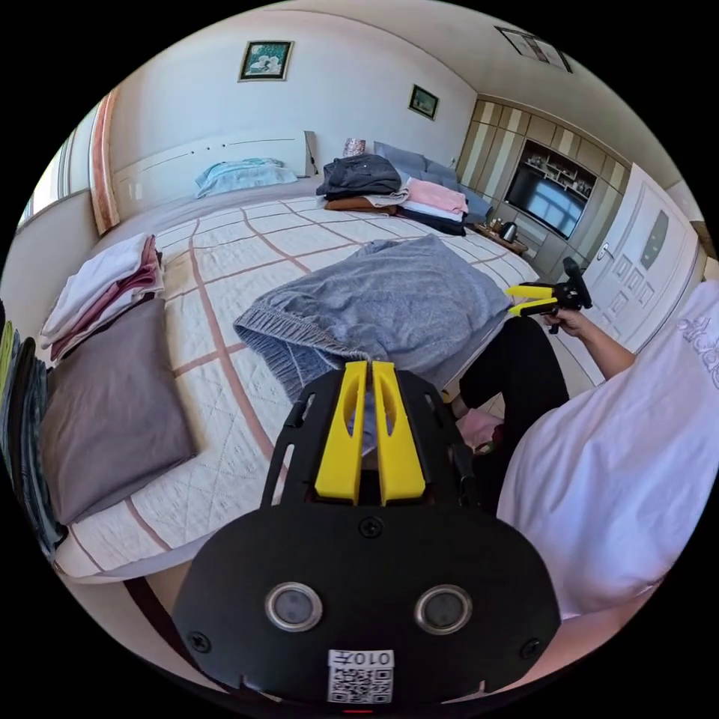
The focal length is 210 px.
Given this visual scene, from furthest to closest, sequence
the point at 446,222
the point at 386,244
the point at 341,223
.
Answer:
1. the point at 446,222
2. the point at 341,223
3. the point at 386,244

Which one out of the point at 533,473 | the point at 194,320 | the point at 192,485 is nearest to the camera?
the point at 192,485

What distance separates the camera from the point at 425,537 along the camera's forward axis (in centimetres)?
4.3

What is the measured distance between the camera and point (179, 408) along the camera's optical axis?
199mm

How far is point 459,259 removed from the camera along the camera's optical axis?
1.949ft

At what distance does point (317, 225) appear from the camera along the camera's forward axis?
25.39 inches

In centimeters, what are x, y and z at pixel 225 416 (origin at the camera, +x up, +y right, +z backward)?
(-6.1, -17.4, -23.0)

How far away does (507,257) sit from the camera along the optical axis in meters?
0.835

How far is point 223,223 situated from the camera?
0.623 metres

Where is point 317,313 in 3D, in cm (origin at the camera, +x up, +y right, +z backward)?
(8.2, -6.9, -30.9)

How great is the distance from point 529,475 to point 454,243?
2.955ft

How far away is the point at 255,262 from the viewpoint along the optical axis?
0.438 metres

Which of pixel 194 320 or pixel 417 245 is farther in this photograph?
pixel 417 245

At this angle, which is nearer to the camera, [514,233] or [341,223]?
[341,223]

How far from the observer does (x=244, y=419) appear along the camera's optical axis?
0.236 m

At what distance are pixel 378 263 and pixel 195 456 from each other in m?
0.487

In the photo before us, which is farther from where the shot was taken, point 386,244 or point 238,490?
point 386,244

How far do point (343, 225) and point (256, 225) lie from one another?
0.327 metres

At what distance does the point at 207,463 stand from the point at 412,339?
1.103 feet

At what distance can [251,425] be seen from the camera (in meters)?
0.236

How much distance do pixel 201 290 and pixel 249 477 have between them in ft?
1.258

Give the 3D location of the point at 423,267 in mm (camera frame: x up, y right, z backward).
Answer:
(254, 155, -486)

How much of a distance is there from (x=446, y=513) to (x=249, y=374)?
0.281 m
